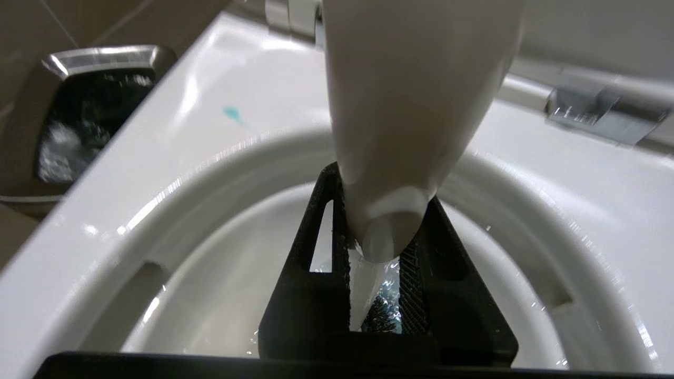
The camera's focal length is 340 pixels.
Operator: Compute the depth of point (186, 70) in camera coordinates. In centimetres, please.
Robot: 24.6 cm.
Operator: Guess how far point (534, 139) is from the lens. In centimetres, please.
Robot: 22.5 cm.
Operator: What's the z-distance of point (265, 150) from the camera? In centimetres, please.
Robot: 22.6 cm.
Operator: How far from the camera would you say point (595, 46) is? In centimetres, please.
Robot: 18.8 cm.
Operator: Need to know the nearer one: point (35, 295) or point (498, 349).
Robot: Point (498, 349).
